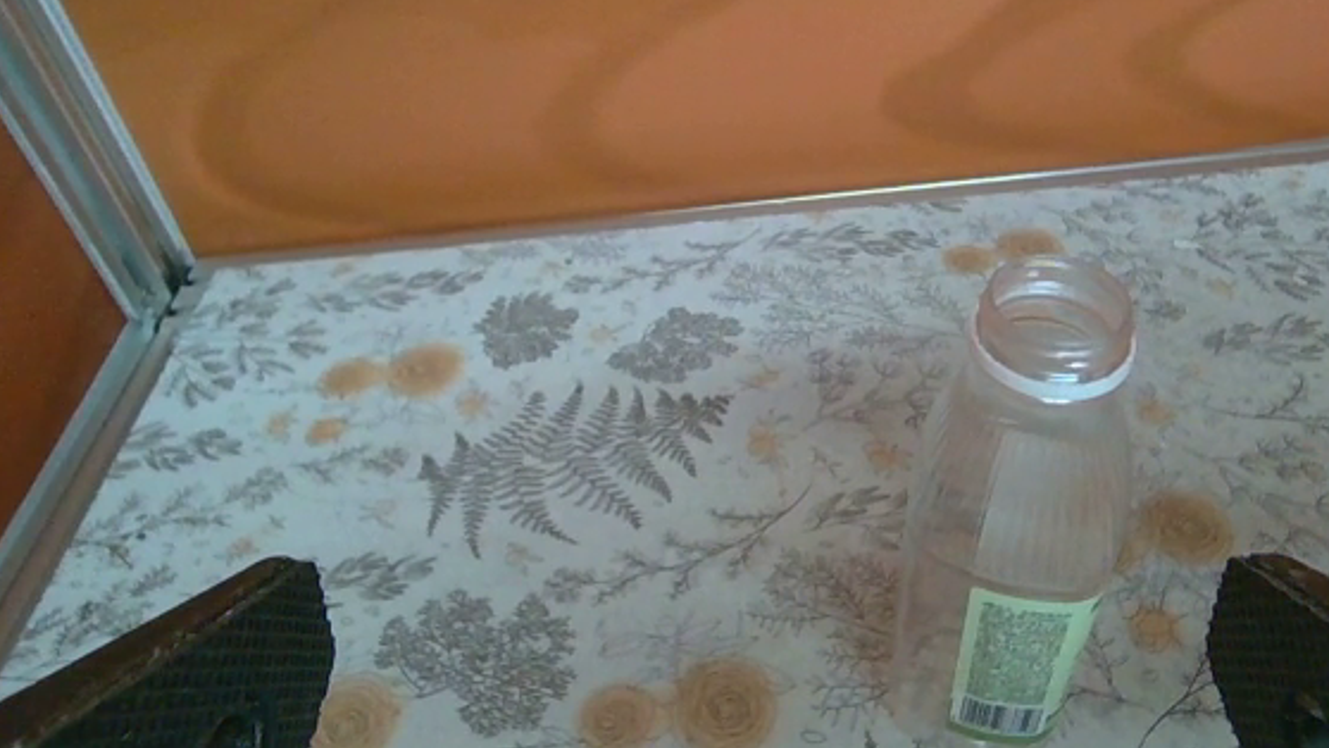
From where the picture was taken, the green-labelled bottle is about 9 in away.
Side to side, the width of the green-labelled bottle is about 2 in.
